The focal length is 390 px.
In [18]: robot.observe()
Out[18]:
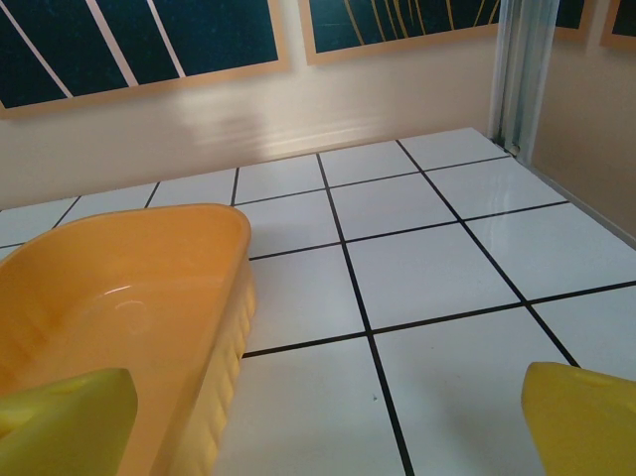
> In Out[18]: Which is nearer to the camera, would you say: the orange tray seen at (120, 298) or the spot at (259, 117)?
The orange tray seen at (120, 298).
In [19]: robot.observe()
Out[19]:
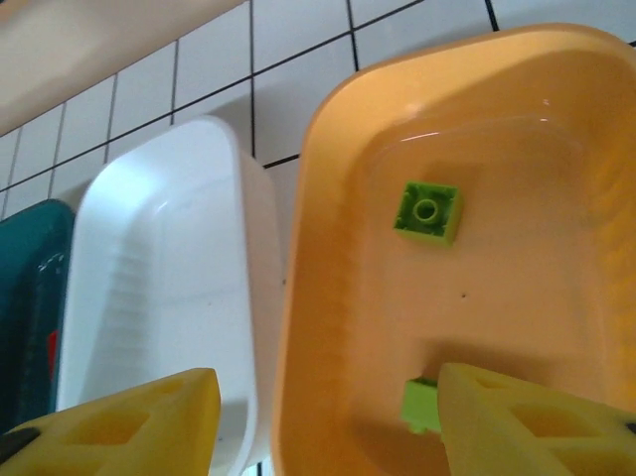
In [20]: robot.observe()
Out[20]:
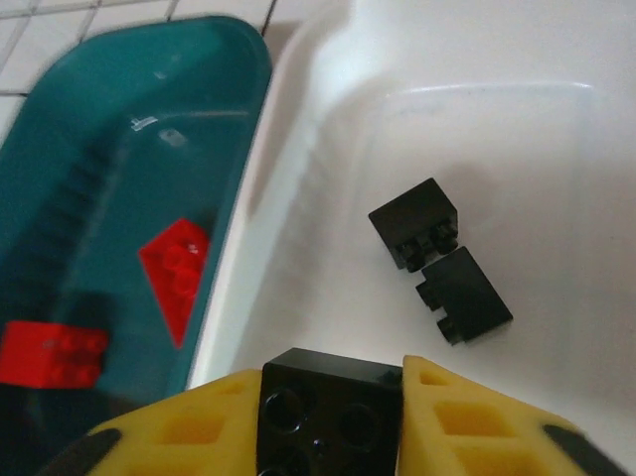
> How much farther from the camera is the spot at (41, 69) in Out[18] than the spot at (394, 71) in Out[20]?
21.2 cm.
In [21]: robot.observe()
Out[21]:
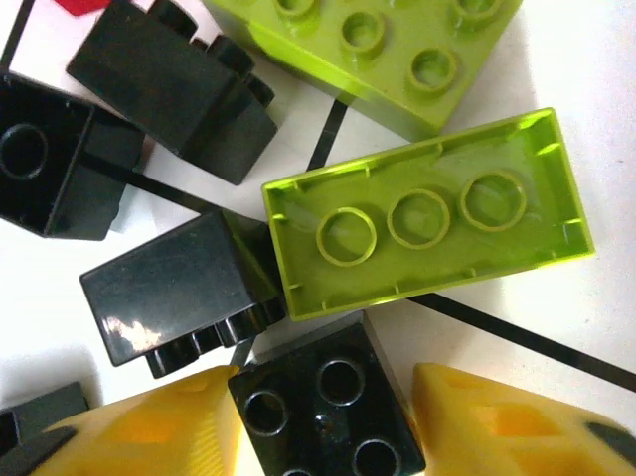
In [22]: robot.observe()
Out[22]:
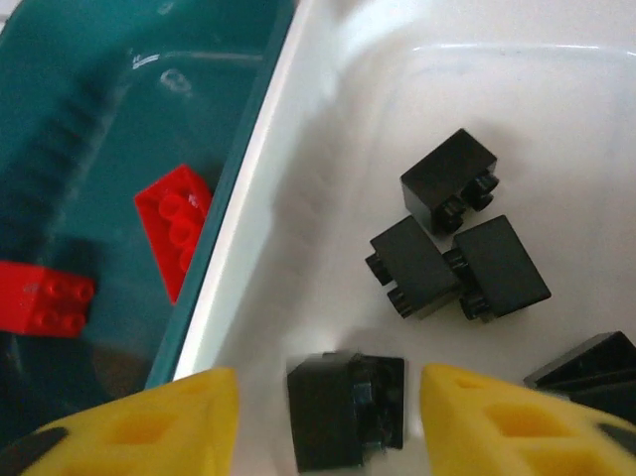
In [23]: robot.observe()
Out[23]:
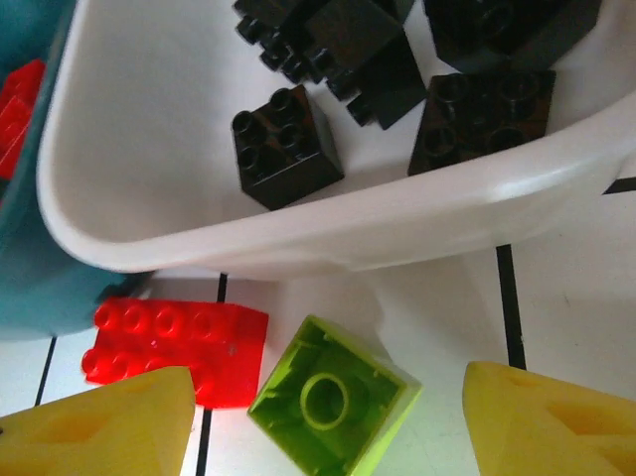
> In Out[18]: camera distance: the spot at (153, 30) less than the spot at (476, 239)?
No.
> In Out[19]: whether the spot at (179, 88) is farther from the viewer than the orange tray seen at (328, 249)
Yes.
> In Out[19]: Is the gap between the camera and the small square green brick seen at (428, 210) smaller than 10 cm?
No.
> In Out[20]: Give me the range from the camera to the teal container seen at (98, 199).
26.5 cm.
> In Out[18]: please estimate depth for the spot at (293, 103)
46.2 cm.
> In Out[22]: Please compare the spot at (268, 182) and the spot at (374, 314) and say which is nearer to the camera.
The spot at (268, 182).
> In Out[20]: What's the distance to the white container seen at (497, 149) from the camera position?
19.0 cm.
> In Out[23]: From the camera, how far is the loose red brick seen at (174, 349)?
12.6 cm.
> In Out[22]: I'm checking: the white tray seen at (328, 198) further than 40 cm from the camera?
No.
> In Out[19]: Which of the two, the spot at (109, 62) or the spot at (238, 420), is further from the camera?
The spot at (109, 62).
